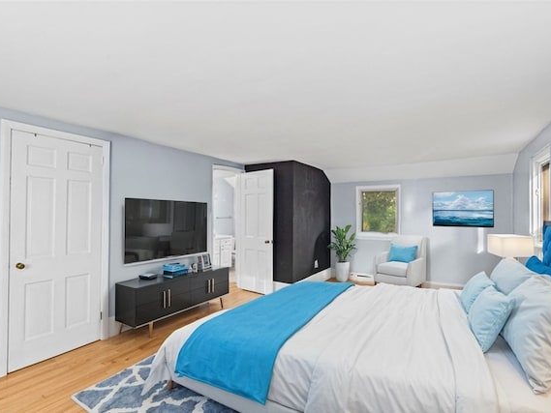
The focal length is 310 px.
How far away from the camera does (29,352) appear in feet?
9.01

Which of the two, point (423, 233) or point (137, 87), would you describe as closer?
point (137, 87)

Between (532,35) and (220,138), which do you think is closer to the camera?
(532,35)

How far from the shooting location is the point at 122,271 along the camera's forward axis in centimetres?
354

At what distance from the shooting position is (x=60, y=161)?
2997 mm

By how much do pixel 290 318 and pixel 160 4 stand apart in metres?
2.09

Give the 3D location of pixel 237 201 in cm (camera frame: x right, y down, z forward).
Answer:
(-68, -9, 550)

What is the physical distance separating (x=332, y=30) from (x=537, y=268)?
8.66 feet

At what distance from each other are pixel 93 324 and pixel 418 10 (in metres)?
3.84

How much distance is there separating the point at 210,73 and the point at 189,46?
34 cm

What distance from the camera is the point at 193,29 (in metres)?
1.50

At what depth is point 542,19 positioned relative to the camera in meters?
1.48

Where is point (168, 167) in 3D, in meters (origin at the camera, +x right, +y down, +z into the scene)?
(-1.43, -0.52, 4.07)

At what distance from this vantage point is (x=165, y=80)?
6.87 ft

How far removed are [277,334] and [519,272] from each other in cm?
182

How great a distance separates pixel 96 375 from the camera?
8.52 ft

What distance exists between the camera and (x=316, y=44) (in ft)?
5.44

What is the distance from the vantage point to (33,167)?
9.17 ft

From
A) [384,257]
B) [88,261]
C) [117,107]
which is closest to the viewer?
[117,107]

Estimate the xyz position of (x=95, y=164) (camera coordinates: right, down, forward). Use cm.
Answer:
(-196, -45, 329)

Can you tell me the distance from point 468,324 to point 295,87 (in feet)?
6.72

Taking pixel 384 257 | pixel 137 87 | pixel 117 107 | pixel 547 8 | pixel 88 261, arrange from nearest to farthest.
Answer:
pixel 547 8, pixel 137 87, pixel 117 107, pixel 88 261, pixel 384 257

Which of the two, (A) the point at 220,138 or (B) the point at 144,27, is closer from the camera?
(B) the point at 144,27
